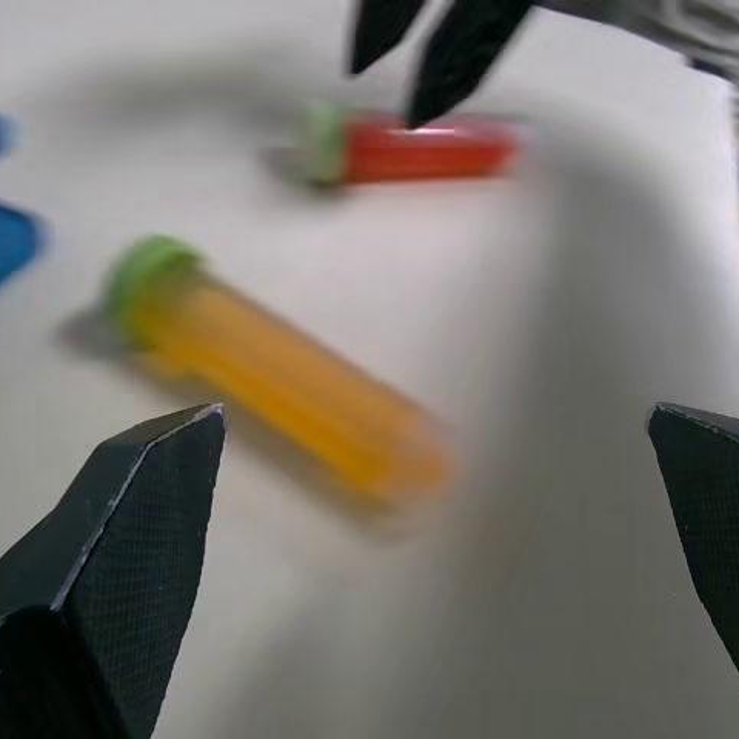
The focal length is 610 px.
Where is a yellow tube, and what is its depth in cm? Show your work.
Position in the image: (197, 327)
Edges: (255, 415), (308, 337)
Span in pixels = √((308 − 255)² + (415 − 337)²) = 94 px
Physical span ≈ 2.8 cm
Depth = focal length × physical span / span in pixels = 610 × 2.8 / 94 = 18.2 cm
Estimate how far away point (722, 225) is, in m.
0.312
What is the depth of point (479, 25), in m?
0.208
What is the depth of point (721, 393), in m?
0.222
